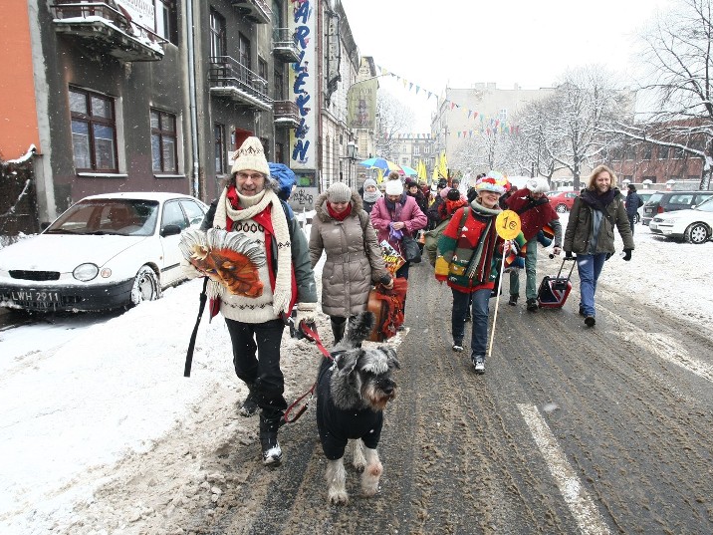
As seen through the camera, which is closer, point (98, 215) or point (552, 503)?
point (552, 503)

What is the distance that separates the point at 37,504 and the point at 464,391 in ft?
10.9

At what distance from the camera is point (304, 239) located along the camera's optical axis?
130 inches

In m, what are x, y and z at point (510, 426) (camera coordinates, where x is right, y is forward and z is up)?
(1.23, 3.75, -1.27)

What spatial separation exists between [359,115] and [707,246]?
25.1 meters

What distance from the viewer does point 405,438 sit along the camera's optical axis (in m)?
3.59

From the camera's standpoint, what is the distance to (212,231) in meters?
3.01

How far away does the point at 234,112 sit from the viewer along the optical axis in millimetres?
21160

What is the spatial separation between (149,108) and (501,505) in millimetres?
15567

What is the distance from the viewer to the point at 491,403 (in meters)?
4.17

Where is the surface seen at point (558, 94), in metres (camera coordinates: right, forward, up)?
(21.48, 50.00, 18.45)

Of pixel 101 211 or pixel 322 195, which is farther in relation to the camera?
pixel 101 211

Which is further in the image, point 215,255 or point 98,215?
point 98,215

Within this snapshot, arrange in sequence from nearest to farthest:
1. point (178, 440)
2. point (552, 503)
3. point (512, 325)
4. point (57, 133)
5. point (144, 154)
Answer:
point (552, 503)
point (178, 440)
point (512, 325)
point (57, 133)
point (144, 154)

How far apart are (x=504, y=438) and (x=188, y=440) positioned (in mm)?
2362

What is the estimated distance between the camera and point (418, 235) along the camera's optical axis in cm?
1043

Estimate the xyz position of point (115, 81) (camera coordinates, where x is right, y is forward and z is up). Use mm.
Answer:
(-6688, 13331, 5163)

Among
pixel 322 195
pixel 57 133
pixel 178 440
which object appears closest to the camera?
pixel 178 440

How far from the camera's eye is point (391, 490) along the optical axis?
2995 millimetres

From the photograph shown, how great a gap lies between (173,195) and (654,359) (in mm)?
7819

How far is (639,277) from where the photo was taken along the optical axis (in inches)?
388

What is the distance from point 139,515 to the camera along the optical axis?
2.73 meters

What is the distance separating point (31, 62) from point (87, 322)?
7.59 metres
